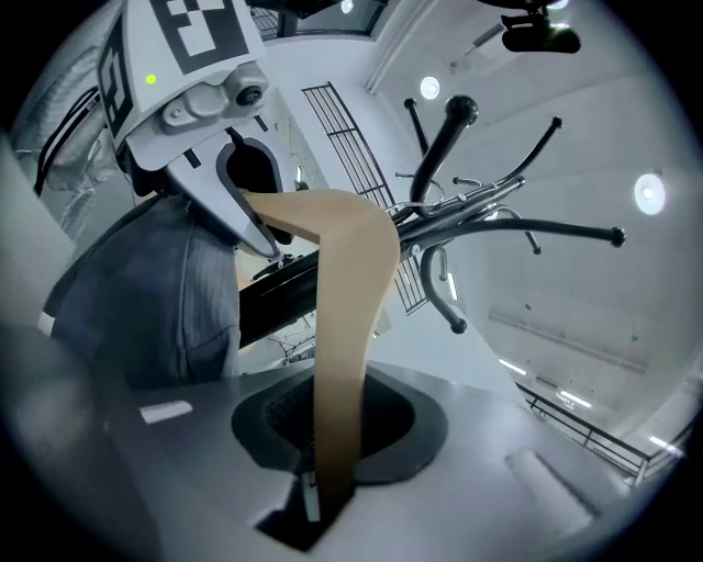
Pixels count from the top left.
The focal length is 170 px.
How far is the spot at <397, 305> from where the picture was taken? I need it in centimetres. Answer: about 405cm
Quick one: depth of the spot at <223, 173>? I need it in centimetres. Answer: about 8cm
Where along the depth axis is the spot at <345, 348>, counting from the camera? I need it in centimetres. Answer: about 8cm
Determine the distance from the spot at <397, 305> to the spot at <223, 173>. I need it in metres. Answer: about 4.24m
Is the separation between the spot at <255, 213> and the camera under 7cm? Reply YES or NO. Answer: NO
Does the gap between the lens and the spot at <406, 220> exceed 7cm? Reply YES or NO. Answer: YES
